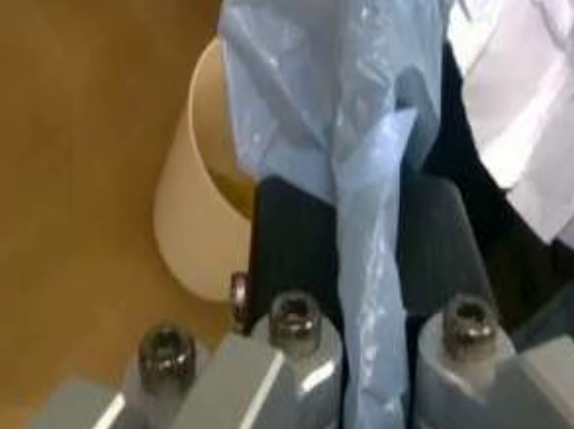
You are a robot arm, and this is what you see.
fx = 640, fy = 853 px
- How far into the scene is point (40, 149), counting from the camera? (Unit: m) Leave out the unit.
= 0.887
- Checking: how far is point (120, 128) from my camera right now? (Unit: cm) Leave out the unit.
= 95.2
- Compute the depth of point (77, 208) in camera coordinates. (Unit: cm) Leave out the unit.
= 88.8
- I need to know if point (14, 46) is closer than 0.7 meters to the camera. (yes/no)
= No
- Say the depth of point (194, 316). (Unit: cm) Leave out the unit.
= 90.4
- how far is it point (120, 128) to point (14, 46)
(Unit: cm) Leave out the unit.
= 17.3
